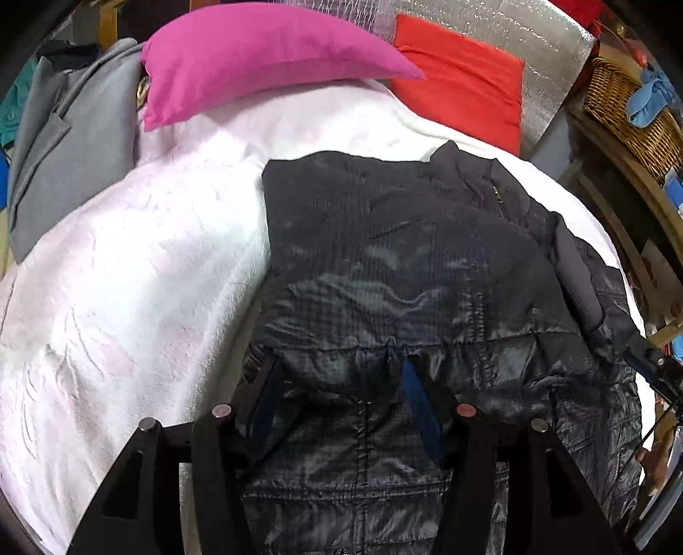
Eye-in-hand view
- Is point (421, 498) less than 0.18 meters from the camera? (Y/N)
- Y.
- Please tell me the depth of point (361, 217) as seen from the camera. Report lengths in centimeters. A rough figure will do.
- 17 centimeters.
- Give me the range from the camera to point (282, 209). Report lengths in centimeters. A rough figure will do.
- 18 centimeters.
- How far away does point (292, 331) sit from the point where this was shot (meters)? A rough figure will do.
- 0.13 meters.
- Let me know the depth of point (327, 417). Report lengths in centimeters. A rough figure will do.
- 14 centimeters.
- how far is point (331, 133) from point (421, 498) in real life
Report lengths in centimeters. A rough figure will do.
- 42 centimeters.
